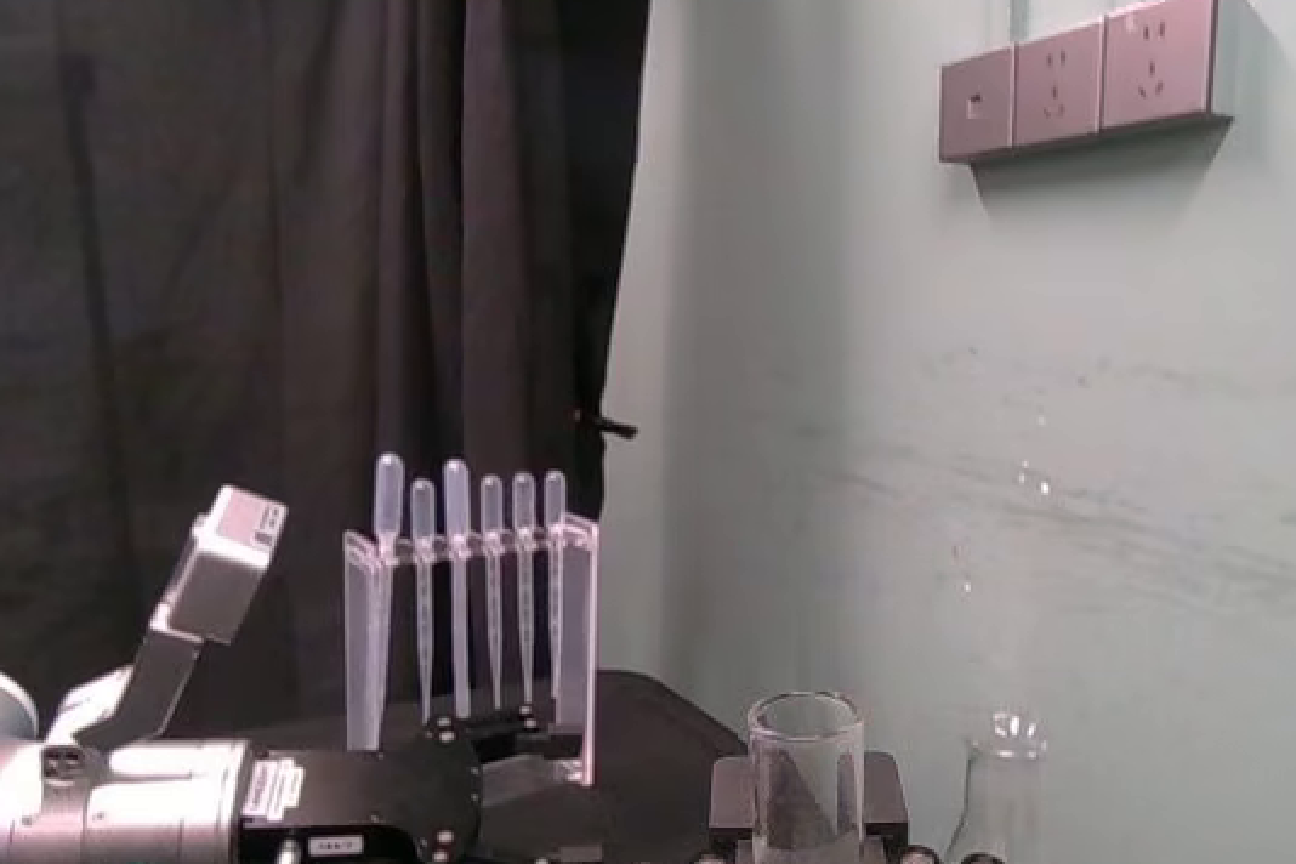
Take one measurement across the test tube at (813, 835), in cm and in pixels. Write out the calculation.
Physical span ≈ 1.6 cm
Endpoints: (755, 838), (861, 833)
Span in the image = √((861 - 755)² + (838 - 833)²) = 106 px
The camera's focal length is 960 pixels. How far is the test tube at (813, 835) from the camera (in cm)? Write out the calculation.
Depth = focal length · physical span / span in the image = 960 · 1.6 / 106 = 14.5 cm
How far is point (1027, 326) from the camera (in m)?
0.86
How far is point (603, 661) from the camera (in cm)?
165.3
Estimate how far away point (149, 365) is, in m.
1.11
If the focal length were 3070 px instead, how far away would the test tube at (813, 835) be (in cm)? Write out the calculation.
Depth = focal length · physical span / span in the image = 3070 · 1.6 / 106 = 46.3 cm
